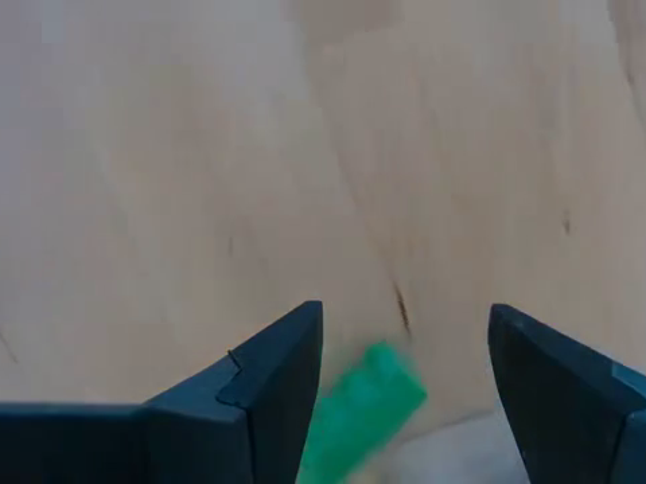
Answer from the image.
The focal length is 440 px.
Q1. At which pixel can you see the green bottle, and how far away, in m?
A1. I don't see a green bottle.

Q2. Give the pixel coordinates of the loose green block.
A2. column 365, row 402

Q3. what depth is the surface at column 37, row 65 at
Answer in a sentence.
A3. Its depth is about 0.207 meters.

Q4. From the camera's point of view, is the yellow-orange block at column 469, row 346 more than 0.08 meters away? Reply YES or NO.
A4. This image doesn't seem to have a yellow-orange block in it.

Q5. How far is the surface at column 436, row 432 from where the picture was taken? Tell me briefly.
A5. Approximately 0.210 meters.

